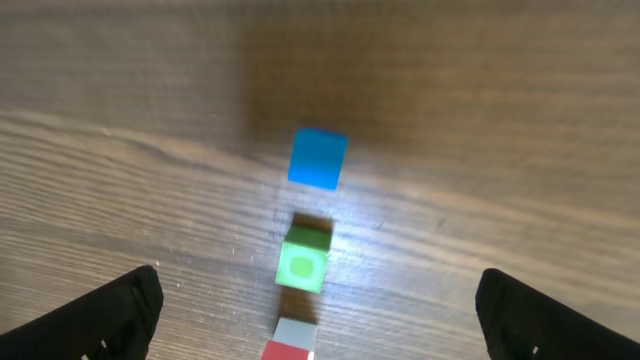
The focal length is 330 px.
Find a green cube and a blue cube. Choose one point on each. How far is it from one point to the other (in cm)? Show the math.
Green cube: pixel (307, 241), depth ≈ 18.3 cm
Blue cube: pixel (318, 144), depth ≈ 16.9 cm
Offset in the image plane ≈ 5.3 cm
Depth offset = 18.3 - 16.9 = 1.4 cm
Distance = sqrt(offset in the image plane^2 + depth offset^2) = sqrt(5.3^2 + 1.4^2) = 5.5 cm
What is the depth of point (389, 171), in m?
0.191
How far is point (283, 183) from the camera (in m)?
0.198
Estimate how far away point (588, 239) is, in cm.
19.1
